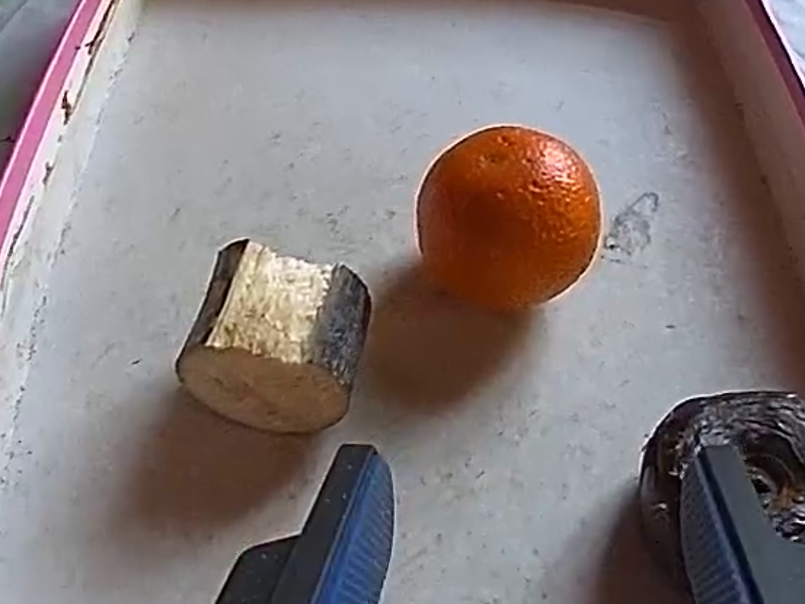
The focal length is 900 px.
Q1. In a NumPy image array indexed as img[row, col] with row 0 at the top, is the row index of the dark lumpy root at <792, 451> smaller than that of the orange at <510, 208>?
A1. No

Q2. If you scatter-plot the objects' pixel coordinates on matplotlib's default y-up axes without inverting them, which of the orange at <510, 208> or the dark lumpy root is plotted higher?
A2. The dark lumpy root

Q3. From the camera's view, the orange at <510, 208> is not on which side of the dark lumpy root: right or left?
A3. Right

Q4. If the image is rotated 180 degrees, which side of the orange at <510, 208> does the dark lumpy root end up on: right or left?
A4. Left

